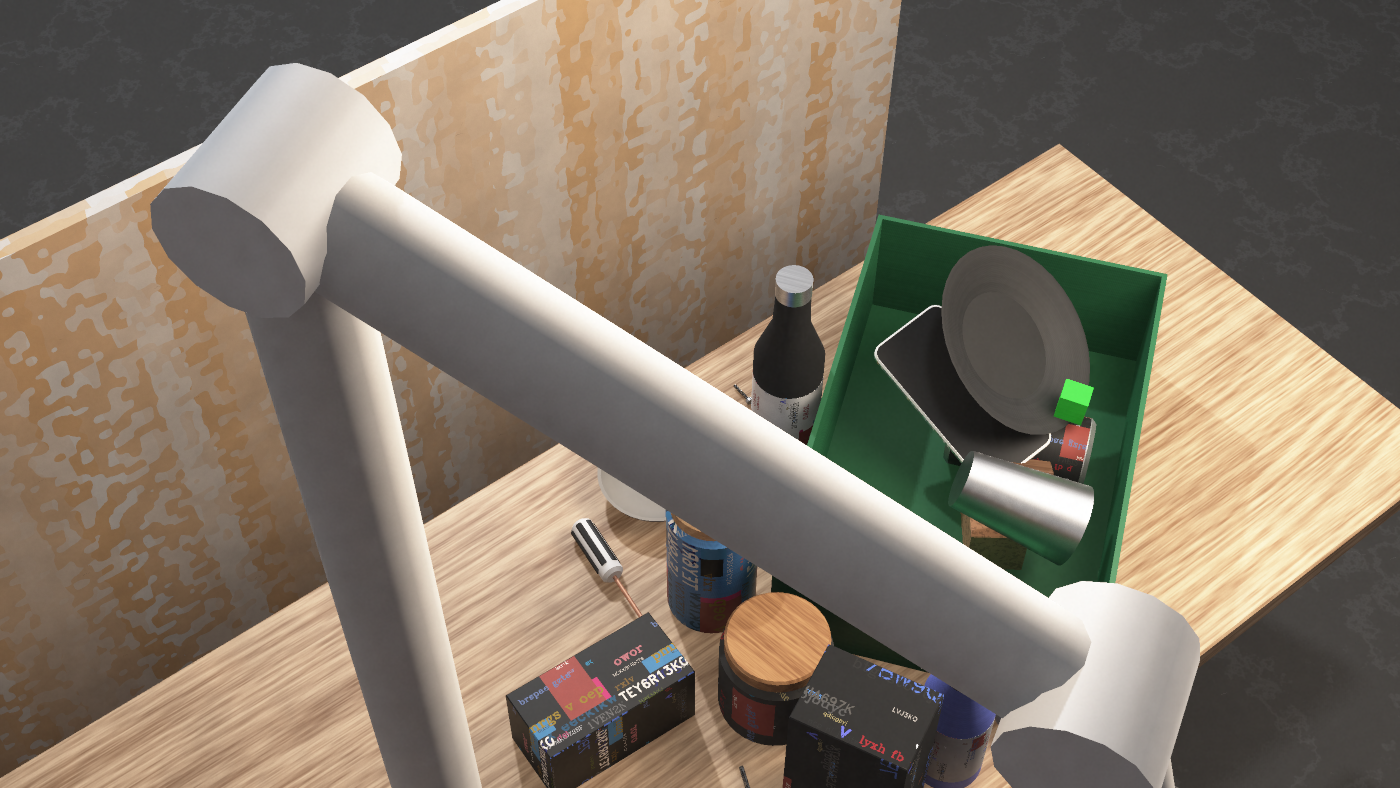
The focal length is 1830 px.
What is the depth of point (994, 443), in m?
1.548
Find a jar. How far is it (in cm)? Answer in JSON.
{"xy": [768, 663], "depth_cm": 138.6}
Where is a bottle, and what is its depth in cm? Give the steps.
Pixel: (789, 359)
Edges: (754, 351), (824, 357)
Size in the image = sqrt((824 - 754)^2 + (357 - 351)^2) = 70 px
True size ≈ 5.8 cm
Depth = focal length * true size / size in the image = 1830 * 5.8 / 70 = 151.6 cm
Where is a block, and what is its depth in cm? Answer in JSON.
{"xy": [1073, 402], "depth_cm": 153.6}
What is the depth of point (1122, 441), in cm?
163.1
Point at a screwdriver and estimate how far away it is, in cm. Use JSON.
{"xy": [600, 555], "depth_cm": 153.7}
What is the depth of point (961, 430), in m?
1.552
